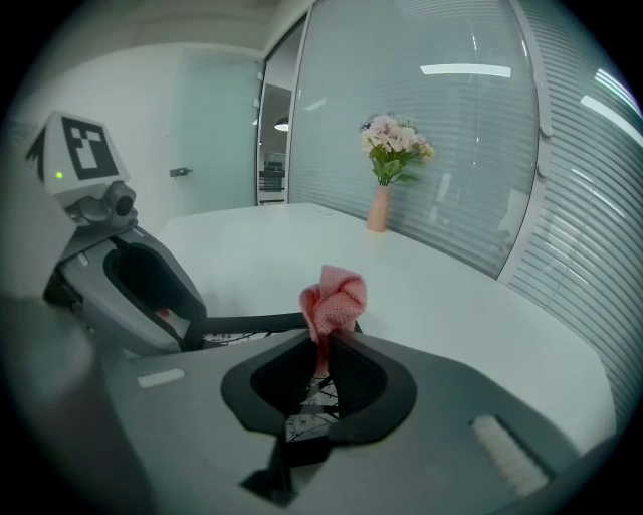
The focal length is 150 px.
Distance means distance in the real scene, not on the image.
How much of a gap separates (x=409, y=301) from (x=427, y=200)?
33.1 cm

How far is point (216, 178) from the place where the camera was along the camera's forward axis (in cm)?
130.8

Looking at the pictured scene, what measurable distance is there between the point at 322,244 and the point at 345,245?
0.160ft

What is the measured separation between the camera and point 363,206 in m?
0.545

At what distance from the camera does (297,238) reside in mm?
321

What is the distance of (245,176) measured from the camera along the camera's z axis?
4.900 ft

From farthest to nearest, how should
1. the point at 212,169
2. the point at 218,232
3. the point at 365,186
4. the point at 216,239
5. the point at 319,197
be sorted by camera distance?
the point at 212,169, the point at 319,197, the point at 365,186, the point at 218,232, the point at 216,239

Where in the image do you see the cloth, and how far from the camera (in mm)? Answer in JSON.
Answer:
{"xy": [335, 301], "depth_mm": 106}

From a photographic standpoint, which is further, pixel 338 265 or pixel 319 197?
pixel 319 197

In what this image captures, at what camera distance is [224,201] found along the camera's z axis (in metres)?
1.456

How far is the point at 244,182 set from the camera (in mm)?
1511

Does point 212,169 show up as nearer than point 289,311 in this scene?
No

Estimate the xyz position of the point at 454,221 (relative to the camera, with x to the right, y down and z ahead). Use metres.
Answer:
(0.341, -0.083, 0.319)

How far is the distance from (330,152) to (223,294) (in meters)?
0.686

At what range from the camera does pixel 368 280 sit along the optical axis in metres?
0.213

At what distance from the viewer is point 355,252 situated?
289mm

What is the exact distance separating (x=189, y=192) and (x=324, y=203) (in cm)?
150.7

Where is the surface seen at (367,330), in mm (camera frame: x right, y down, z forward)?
(43, 76, 138)
